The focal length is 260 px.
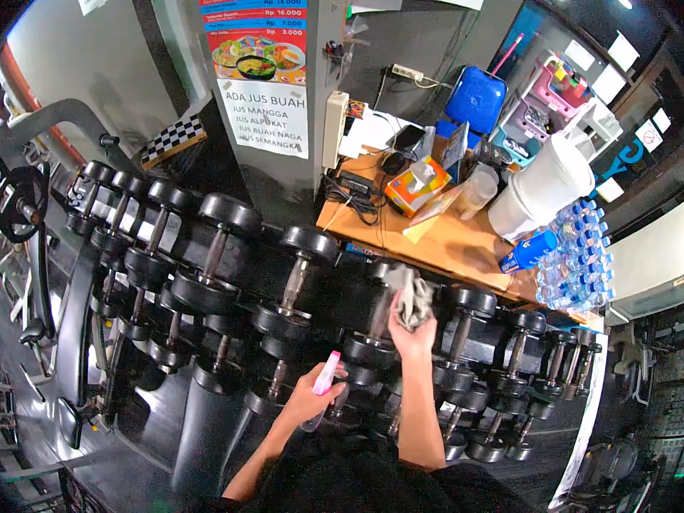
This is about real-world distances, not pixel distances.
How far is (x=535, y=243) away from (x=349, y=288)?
1.799 ft

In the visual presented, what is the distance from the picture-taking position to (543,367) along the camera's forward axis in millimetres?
605

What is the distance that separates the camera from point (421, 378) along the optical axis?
1.311ft

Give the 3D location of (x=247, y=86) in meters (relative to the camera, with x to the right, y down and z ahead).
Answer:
(-0.194, -0.353, 0.435)

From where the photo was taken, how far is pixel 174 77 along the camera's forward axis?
25.52 inches

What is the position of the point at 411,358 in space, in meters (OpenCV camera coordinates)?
(0.119, 0.174, 0.414)

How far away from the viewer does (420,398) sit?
38.4 centimetres

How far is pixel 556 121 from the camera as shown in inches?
43.96

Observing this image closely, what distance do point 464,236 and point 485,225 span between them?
0.112 m

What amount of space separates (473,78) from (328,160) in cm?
130.2

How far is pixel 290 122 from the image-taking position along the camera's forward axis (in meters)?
0.515

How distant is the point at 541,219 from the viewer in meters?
0.654

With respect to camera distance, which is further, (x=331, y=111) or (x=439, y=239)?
(x=439, y=239)

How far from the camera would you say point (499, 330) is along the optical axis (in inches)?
24.78

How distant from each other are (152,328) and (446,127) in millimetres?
2020

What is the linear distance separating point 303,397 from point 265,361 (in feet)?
1.519

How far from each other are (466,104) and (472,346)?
4.861ft

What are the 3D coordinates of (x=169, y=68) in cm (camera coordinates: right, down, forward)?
(-63.6, -69.9, 62.1)

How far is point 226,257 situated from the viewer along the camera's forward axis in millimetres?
639
